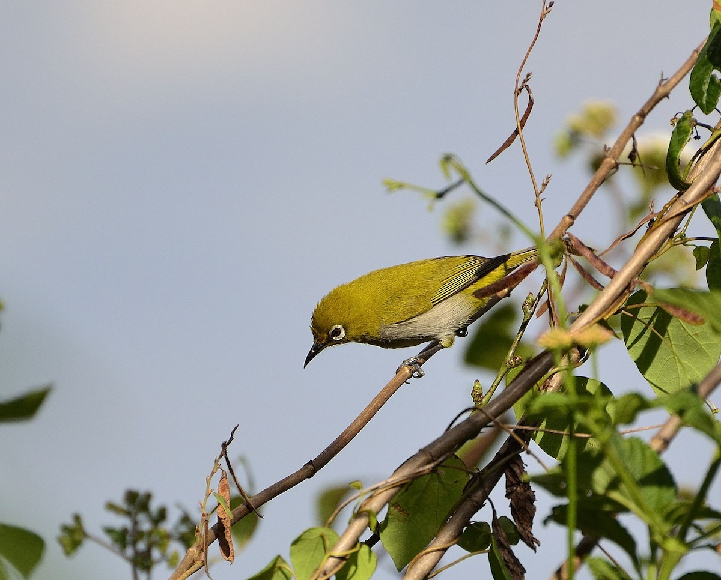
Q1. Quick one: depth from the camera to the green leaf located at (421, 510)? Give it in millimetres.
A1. 426

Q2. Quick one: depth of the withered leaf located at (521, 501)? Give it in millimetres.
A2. 408

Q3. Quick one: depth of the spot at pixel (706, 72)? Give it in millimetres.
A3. 445

